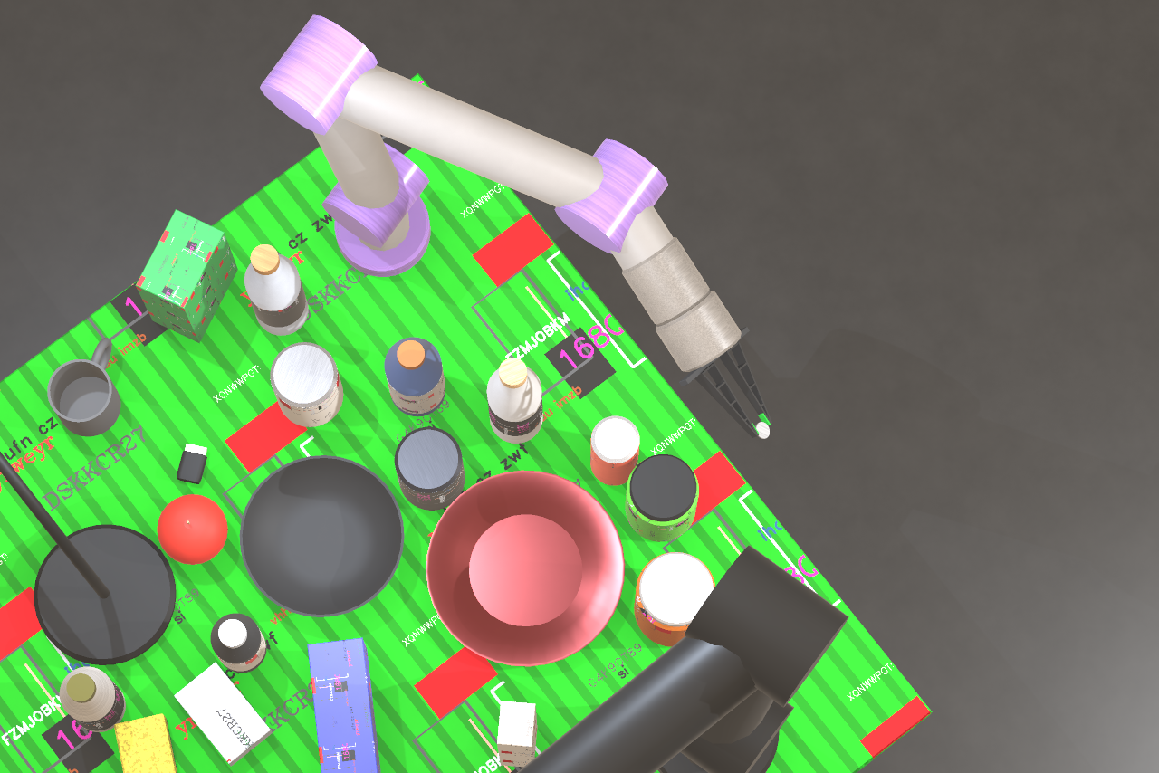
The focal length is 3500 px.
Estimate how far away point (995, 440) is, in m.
4.568
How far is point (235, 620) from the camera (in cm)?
377.3
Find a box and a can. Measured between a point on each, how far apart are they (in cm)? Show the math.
Box: at (186, 276), depth ≈ 380.8 cm
Can: at (429, 468), depth ≈ 381.7 cm
Gap in the image plane ≈ 33.6 cm
Depth gap = 381.7 − 380.8 = 0.9 cm
Total distance = √(gap in the image plane² + depth gap²) = √(33.6² + 0.9²) = 33.6 cm
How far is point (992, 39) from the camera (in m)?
4.689
